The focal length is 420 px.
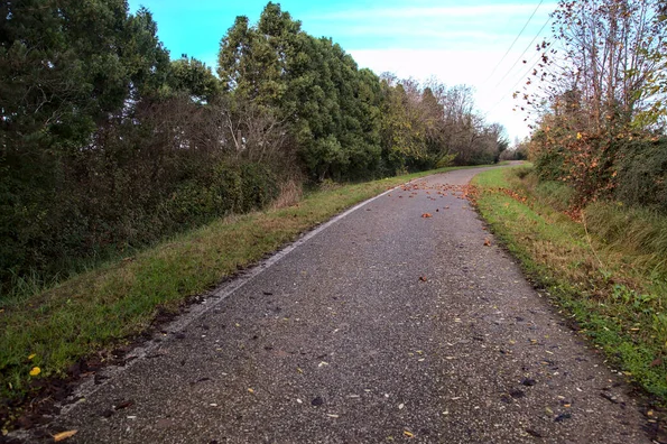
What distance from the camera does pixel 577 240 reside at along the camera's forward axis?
25.4ft

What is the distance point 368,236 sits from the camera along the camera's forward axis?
25.9ft

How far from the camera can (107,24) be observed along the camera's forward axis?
15270 millimetres

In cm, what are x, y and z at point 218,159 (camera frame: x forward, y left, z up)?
(1237, 340, 183)

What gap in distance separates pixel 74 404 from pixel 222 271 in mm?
2827

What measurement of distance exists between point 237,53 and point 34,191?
1392 cm

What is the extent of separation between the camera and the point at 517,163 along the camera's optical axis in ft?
227

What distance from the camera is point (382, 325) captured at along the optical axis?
3.83 m

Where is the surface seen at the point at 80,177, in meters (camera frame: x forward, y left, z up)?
(9.12, 5.49, 0.96)

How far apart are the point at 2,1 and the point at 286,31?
1277 centimetres

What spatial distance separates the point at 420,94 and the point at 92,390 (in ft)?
142

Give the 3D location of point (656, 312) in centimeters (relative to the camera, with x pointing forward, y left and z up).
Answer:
(406, -312, -87)

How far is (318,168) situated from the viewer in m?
23.8

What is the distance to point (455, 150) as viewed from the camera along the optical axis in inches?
2150

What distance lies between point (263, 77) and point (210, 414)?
1863 centimetres

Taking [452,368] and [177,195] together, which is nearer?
[452,368]

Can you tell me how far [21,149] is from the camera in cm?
745

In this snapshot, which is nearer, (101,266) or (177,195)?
(101,266)

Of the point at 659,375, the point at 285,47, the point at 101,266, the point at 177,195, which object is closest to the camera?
the point at 659,375

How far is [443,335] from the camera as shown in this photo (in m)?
3.63

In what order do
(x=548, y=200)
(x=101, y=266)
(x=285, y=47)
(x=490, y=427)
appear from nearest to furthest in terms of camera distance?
1. (x=490, y=427)
2. (x=101, y=266)
3. (x=548, y=200)
4. (x=285, y=47)

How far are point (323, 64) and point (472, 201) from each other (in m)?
13.1

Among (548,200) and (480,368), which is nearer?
(480,368)
